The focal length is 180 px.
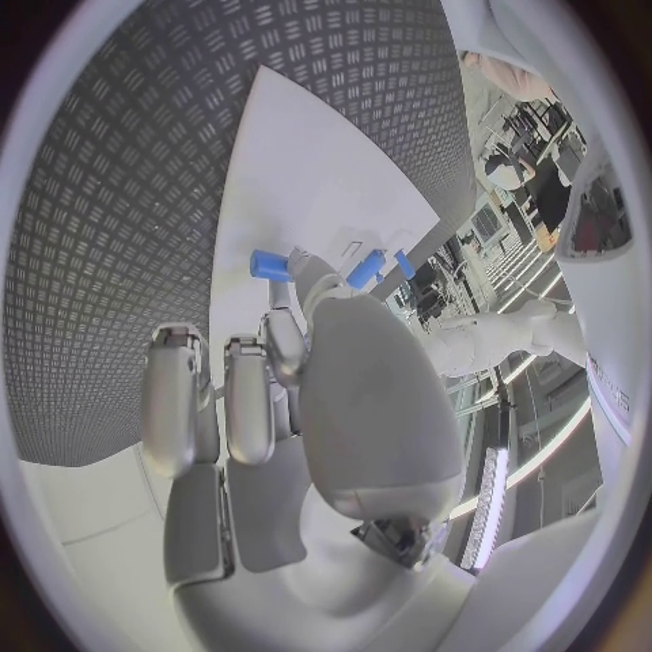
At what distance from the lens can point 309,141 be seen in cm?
7.7

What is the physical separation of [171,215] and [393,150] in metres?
0.149

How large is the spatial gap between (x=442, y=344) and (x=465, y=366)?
0.066 meters

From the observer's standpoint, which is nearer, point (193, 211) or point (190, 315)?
point (193, 211)

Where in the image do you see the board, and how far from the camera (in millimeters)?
[314, 163], 90 millimeters

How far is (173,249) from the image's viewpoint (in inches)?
3.13

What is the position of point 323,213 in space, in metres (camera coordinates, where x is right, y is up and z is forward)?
(0.003, 0.067, 0.128)

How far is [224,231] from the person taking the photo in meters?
0.093

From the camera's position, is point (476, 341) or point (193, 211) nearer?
point (193, 211)

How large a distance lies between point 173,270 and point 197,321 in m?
0.059

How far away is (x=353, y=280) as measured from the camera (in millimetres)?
207

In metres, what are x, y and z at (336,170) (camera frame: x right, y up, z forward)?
(0.011, 0.080, 0.101)

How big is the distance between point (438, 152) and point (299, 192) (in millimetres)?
153

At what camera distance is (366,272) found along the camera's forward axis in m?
0.198

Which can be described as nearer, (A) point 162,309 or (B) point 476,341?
(A) point 162,309

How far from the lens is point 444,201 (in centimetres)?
24.3

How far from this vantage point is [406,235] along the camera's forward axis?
26.0 cm

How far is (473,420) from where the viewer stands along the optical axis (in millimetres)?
1527
